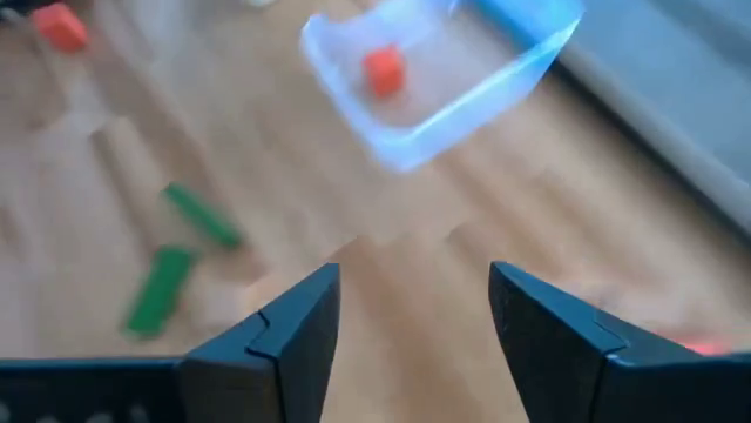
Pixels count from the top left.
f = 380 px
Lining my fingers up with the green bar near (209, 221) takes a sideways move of 16.3 centimetres to the left.
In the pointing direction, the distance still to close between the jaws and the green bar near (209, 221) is 21.2 centimetres.
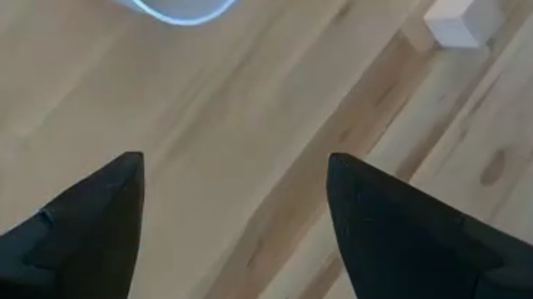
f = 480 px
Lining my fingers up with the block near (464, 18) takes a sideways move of 16.0 centimetres to the right.
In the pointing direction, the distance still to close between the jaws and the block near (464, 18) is 20.9 centimetres.
